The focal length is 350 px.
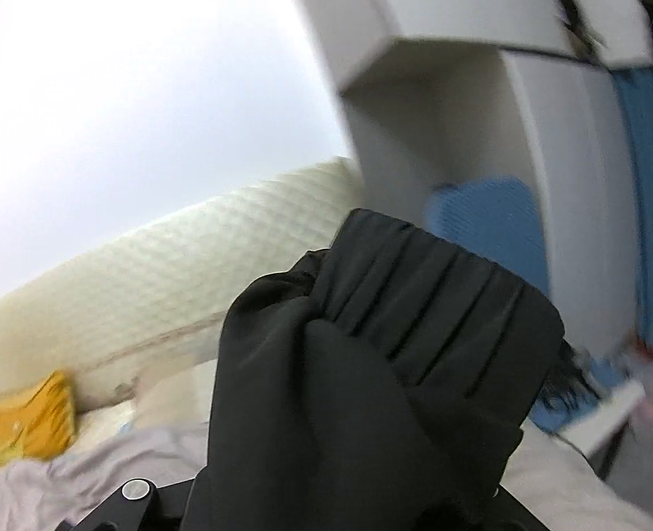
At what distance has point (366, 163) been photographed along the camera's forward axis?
1143mm

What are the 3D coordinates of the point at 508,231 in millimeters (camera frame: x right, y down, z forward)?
(475, -99, 809)

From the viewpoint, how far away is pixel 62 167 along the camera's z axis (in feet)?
3.079

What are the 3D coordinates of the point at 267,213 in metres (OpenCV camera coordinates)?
(-0.183, -0.163, 1.063)

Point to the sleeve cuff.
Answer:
(420, 322)

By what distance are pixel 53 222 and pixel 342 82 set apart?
1106 millimetres

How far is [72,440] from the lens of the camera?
775 millimetres

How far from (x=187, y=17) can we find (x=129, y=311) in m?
1.101

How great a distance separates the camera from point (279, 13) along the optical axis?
3.450 ft

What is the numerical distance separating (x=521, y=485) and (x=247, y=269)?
0.932 meters

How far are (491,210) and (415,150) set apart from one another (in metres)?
0.486

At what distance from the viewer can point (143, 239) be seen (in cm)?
99.1

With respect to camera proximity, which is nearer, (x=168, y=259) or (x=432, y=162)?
(x=168, y=259)

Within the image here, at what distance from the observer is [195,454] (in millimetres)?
563

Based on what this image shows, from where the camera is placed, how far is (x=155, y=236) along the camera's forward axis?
998 millimetres

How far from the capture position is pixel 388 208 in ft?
3.886

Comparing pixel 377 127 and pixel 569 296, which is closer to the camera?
pixel 569 296
